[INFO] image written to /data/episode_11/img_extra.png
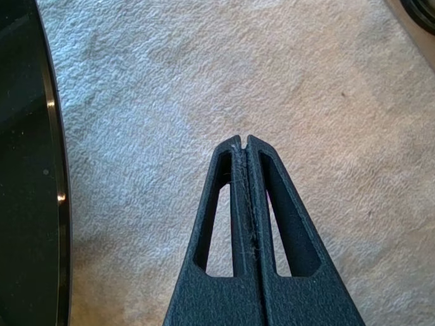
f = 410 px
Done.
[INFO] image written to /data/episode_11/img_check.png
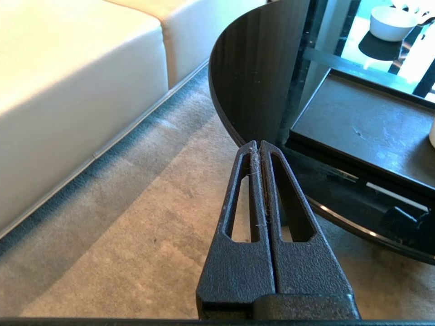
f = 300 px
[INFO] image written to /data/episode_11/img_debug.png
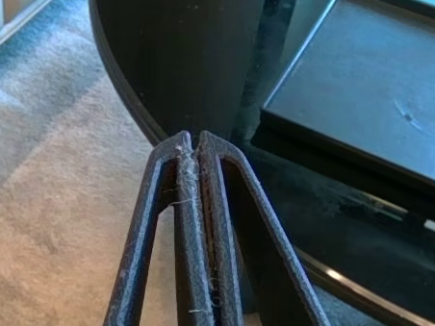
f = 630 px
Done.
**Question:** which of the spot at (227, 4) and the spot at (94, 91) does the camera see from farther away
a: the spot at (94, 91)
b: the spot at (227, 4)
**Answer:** a: the spot at (94, 91)

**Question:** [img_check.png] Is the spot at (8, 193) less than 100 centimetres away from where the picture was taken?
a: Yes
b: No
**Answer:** a: Yes

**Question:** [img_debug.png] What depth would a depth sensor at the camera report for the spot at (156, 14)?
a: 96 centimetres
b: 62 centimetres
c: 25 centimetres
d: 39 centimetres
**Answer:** b: 62 centimetres

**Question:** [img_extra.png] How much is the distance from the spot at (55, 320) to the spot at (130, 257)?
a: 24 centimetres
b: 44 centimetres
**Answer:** b: 44 centimetres

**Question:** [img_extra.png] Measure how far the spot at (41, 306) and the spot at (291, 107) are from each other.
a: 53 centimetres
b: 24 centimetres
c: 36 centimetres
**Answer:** a: 53 centimetres

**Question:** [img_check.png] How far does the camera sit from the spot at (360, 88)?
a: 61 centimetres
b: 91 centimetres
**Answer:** a: 61 centimetres

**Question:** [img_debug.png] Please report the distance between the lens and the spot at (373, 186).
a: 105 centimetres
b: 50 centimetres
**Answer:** b: 50 centimetres

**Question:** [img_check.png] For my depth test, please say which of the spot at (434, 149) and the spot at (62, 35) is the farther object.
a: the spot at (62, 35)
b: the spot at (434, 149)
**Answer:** a: the spot at (62, 35)

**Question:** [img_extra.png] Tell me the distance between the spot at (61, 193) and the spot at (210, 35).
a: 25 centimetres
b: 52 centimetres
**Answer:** b: 52 centimetres

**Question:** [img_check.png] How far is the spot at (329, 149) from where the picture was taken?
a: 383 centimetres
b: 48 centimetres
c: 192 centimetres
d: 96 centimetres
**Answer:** b: 48 centimetres

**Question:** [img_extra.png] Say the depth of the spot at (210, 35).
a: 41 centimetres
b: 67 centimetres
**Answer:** b: 67 centimetres

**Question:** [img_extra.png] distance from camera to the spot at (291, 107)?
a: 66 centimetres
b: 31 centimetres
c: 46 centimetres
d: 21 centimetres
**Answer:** a: 66 centimetres

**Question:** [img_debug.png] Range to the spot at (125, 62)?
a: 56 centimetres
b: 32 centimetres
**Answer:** a: 56 centimetres

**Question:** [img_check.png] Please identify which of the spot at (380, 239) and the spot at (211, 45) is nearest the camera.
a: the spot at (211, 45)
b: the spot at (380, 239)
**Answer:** b: the spot at (380, 239)

